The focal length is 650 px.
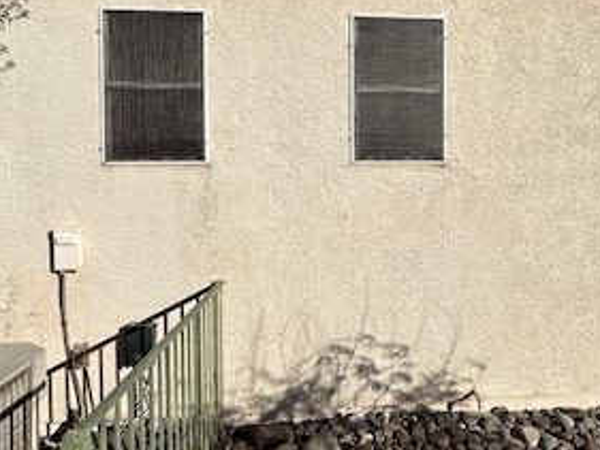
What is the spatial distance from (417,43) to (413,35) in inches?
2.6

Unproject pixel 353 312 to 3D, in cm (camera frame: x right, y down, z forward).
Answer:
(39, 60, 460)

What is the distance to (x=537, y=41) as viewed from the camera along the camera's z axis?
4.41 meters

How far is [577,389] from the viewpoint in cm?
469

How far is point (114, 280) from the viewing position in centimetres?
455

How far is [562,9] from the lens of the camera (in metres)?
4.38

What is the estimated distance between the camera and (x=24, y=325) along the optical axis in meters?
4.59

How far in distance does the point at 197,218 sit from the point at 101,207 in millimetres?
626

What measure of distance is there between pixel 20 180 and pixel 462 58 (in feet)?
10.1

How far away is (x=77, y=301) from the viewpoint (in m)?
4.55

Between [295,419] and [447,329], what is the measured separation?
48.7 inches

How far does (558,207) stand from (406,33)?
5.49ft

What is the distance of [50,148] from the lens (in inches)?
175

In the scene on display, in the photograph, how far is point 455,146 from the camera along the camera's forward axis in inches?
177

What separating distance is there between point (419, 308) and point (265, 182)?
1406 millimetres

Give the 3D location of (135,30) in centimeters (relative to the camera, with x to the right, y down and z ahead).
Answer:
(-108, -131, 439)

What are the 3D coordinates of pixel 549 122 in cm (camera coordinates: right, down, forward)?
(181, -75, 448)

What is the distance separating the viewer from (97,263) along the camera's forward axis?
4521mm
